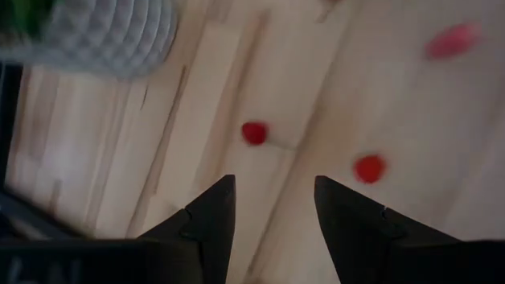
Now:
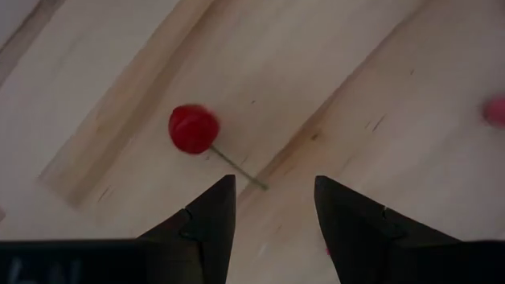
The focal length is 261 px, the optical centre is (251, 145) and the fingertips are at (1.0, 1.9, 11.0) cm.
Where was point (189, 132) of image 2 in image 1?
[251, 134]
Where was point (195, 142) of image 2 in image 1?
[256, 138]
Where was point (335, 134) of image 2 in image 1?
[334, 107]
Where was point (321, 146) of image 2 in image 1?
[328, 116]
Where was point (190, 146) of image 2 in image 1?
[254, 142]
